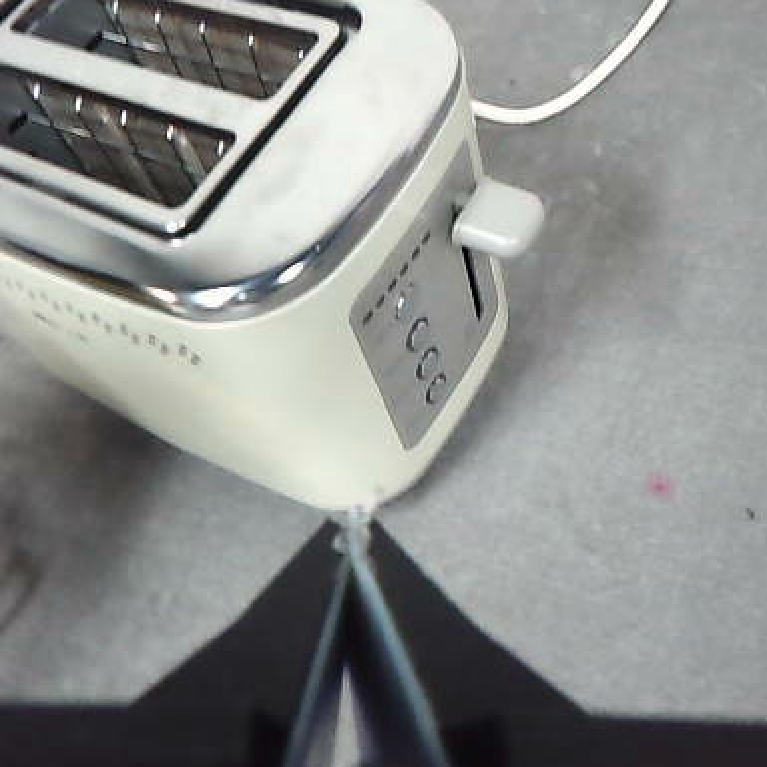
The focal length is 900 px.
1. More than 5 centimeters wide: is that true of the button?
a. No
b. Yes
a
2. how far the toaster @ (212, 226) from the button @ (497, 218)
a. 7.2 centimeters
b. 10.2 centimeters
b
3. Find the depth of the button.
a. 61.5 centimeters
b. 32.1 centimeters
c. 8.7 centimeters
d. 16.7 centimeters
b
4. Compute the depth of the toaster in camera coordinates.
a. 13.6 centimeters
b. 28.8 centimeters
b
